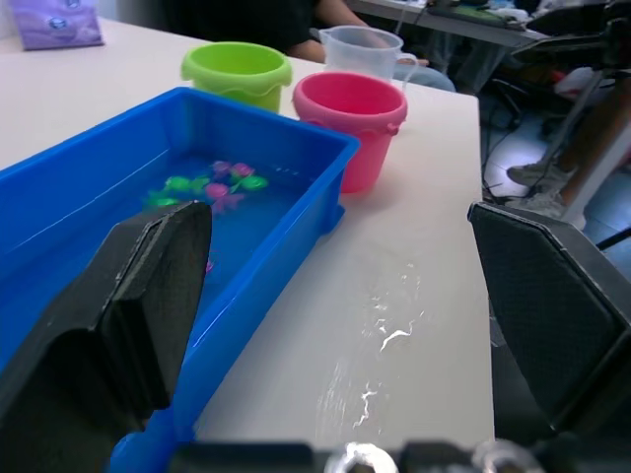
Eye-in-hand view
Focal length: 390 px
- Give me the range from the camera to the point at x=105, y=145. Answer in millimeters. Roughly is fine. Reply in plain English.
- About 316 millimetres from the camera.
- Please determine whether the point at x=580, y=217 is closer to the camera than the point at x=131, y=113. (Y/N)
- N
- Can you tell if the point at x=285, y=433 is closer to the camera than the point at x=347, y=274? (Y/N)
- Y
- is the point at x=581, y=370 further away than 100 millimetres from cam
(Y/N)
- N
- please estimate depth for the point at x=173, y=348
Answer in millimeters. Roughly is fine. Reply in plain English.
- The camera is 71 millimetres from the point at x=173, y=348.
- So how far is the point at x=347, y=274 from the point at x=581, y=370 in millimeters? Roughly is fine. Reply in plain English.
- About 260 millimetres.
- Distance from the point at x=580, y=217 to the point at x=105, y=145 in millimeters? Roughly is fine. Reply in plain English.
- Best guess: 1496 millimetres.
